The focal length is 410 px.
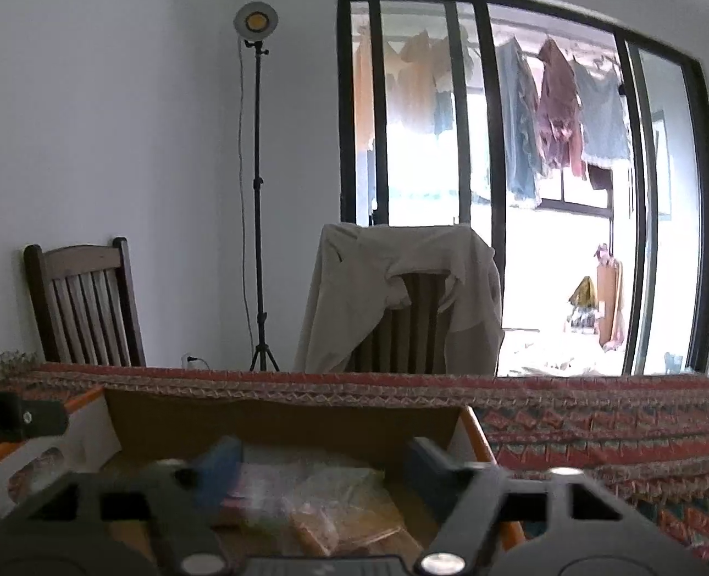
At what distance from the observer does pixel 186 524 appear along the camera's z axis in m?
0.059

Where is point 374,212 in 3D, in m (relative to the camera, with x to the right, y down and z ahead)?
(0.094, -0.357, 1.922)

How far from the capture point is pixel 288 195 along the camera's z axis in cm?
181.5

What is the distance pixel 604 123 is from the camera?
8.005 feet

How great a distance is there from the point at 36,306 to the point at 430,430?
84.8 centimetres

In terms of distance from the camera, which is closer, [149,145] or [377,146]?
[149,145]

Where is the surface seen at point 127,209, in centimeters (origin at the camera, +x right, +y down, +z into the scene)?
(-69.4, -26.8, 111.7)

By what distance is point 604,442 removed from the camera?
354 millimetres

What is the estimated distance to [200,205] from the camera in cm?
167.2

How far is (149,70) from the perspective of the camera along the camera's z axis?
1158mm

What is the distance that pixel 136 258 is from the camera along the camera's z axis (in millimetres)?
1173

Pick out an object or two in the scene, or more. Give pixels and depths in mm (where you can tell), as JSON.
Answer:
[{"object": "beige jacket", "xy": [379, 282], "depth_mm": 1100}, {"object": "black-framed glass door", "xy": [489, 172]}, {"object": "bare wooden chair", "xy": [85, 304], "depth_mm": 861}, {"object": "lamp stand", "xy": [258, 183], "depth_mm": 1601}]

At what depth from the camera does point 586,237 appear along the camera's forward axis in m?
3.374

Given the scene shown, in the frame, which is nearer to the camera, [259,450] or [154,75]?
[259,450]

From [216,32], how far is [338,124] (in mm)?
800

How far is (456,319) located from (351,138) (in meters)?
1.168

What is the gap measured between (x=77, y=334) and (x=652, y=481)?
1.086 meters

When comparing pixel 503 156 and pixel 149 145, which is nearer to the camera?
pixel 149 145
